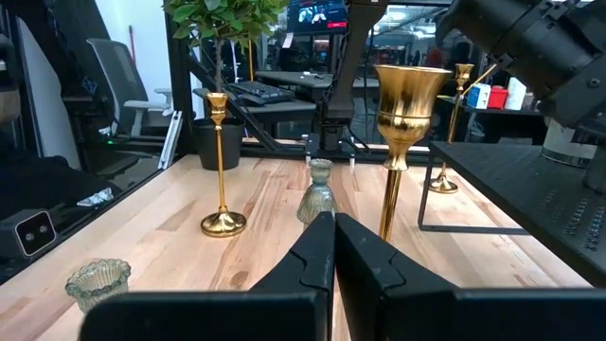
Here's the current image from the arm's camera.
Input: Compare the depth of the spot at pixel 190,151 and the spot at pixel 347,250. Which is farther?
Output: Measured from the camera, the farther of the spot at pixel 190,151 and the spot at pixel 347,250 is the spot at pixel 190,151.
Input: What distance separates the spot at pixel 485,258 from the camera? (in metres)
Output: From the viewpoint of this photo, the spot at pixel 485,258 is 0.414 m away.
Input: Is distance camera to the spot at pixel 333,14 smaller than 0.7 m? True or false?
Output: False
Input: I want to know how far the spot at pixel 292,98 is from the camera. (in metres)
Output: The spot at pixel 292,98 is at a depth of 1.282 m.
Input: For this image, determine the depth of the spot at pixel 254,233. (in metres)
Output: The estimated depth of the spot at pixel 254,233 from the camera is 0.451 m.
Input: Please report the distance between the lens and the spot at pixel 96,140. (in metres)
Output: The camera is separated from the spot at pixel 96,140 by 0.794 m.
